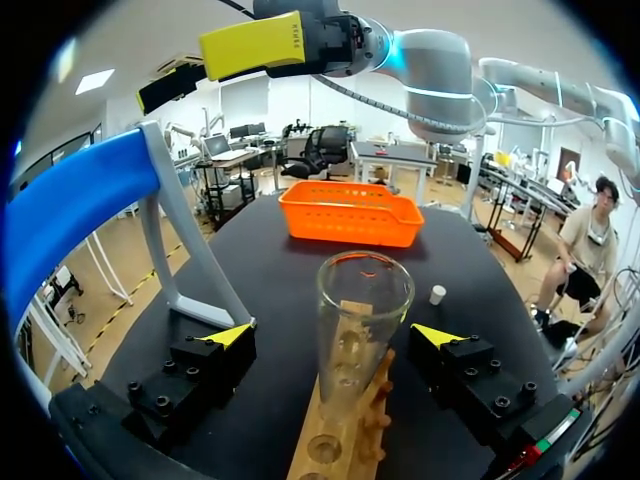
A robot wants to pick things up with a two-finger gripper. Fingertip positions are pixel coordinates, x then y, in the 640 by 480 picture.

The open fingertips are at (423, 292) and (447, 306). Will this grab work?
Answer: Yes

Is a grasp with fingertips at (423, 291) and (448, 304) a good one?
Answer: Yes

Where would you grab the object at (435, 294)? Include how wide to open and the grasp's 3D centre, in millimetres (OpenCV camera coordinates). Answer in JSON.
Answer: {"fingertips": [[424, 293], [446, 304]], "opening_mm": 42, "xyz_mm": [166, 78, 299]}

